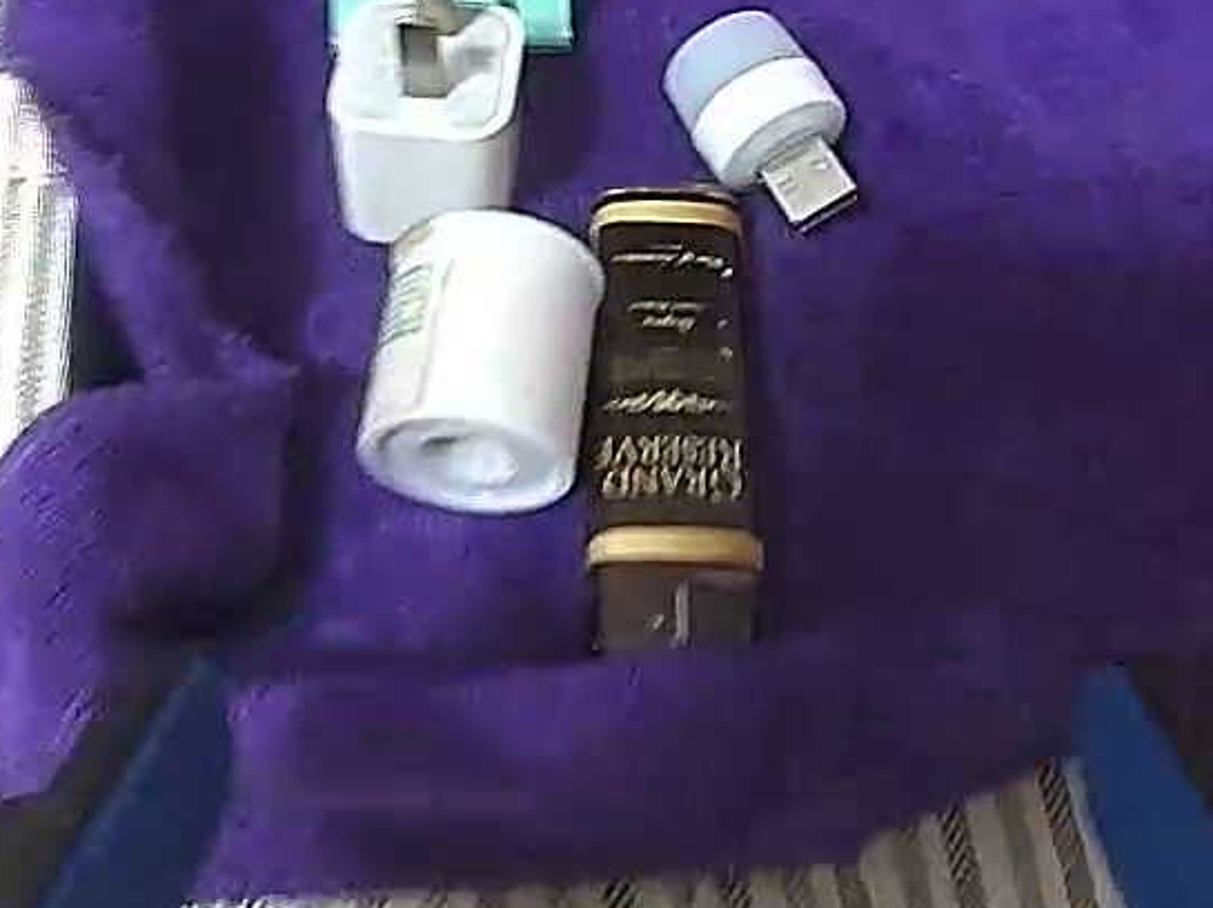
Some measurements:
Toward the USB light: must the white charger shift left or right in the frame?
Answer: Right.
In this photo, with respect to the USB light, does the white cylinder appear left or right?
Answer: Left.
Does the USB light measure wider than 0.01 m? (Y/N)
Answer: Y.
As seen in the frame, should the white charger be carried up or down to reach the white cylinder?
Answer: Down.
